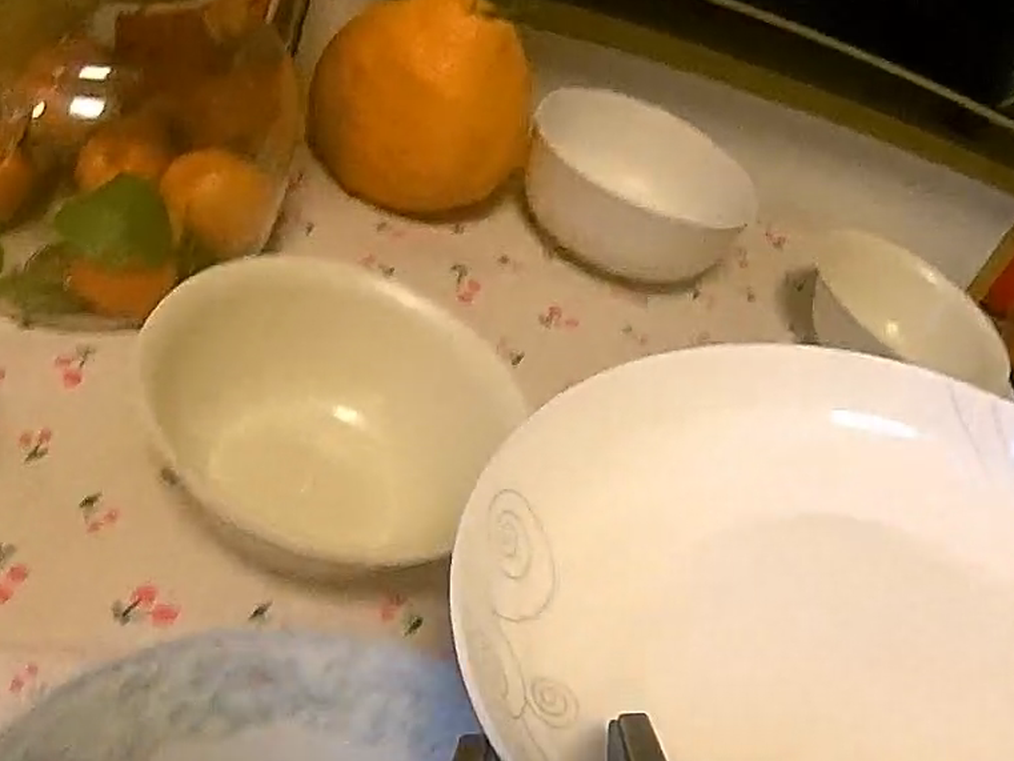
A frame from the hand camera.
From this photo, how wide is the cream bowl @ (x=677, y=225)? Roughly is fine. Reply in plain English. Edge to edge, the cream bowl @ (x=677, y=225) spans 10 cm.
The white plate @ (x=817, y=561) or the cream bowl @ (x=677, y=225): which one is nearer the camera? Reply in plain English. In the depth comparison of the white plate @ (x=817, y=561) and the cream bowl @ (x=677, y=225), the closer one is the white plate.
